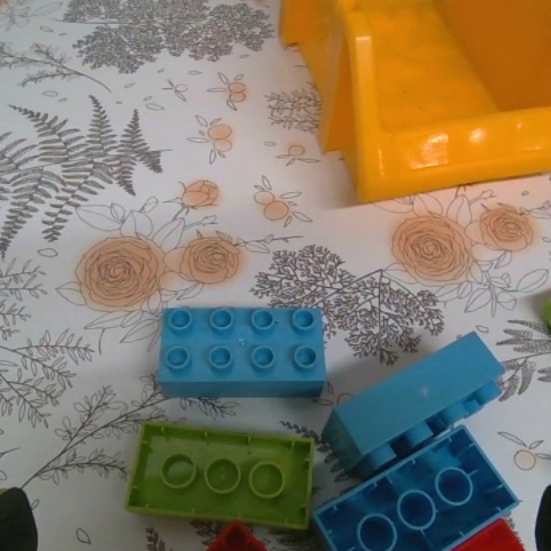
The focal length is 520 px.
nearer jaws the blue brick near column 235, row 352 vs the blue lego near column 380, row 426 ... The blue lego
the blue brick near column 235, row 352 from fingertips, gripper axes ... Left by 2 centimeters; down by 3 centimeters; forward by 10 centimeters
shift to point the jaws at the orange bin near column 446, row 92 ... Right by 10 centimeters; up by 6 centimeters
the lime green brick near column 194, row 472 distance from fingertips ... 10 centimeters
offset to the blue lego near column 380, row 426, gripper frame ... Right by 3 centimeters; down by 4 centimeters; forward by 7 centimeters
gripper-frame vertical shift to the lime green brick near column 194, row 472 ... Down by 6 centimeters
